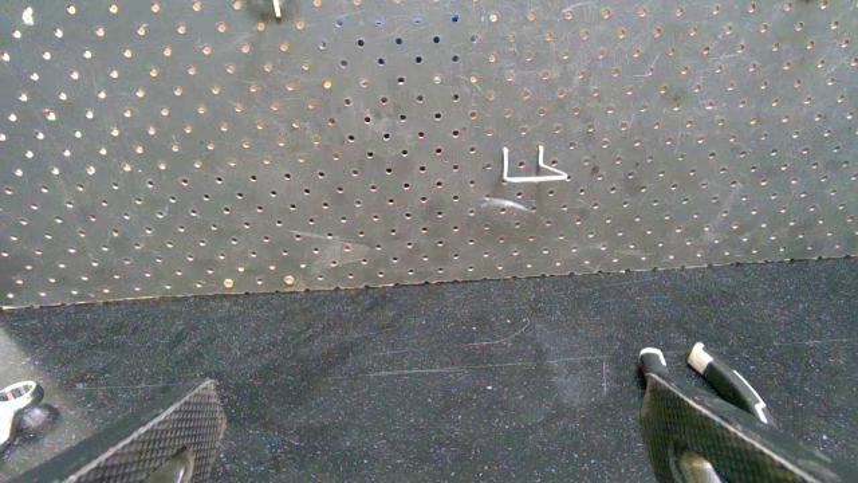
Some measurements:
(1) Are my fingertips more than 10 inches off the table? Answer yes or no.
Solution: No.
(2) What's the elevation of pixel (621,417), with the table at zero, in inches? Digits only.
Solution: 0.0
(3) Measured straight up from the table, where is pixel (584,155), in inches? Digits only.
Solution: 4.3
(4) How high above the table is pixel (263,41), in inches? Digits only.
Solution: 7.8
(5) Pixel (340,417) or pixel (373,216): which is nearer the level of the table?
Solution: pixel (340,417)
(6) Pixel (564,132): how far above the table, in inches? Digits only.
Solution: 5.0
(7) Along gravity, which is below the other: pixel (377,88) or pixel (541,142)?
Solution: pixel (541,142)
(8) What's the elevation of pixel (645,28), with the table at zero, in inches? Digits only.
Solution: 7.7
